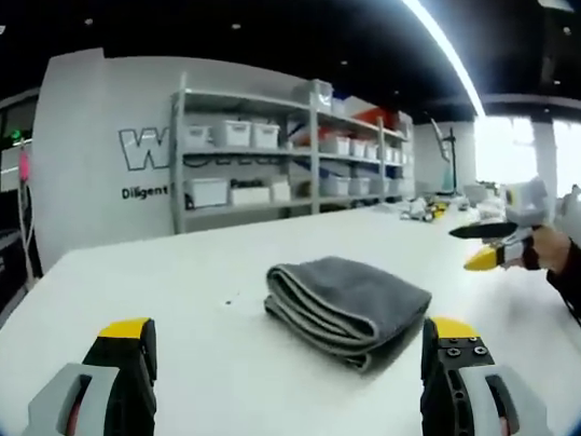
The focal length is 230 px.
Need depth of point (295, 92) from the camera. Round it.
Looking through the camera, point (295, 92) is about 284 centimeters away.
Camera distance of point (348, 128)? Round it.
From the viewpoint of this photo, point (348, 128) is 340 centimeters away.
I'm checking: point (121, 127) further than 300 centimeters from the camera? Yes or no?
no
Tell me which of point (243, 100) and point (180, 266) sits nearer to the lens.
Comparing point (243, 100) with point (180, 266), the nearer to the camera is point (180, 266).
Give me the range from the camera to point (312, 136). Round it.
The estimated depth of point (312, 136) from the camera is 251 centimeters.
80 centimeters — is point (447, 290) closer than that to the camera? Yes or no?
yes
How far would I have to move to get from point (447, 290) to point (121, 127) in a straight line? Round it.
The 3D distance between point (447, 290) and point (121, 127) comes to 273 centimeters.
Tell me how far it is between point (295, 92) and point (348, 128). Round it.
Taking depth into account, point (295, 92) and point (348, 128) are 107 centimeters apart.
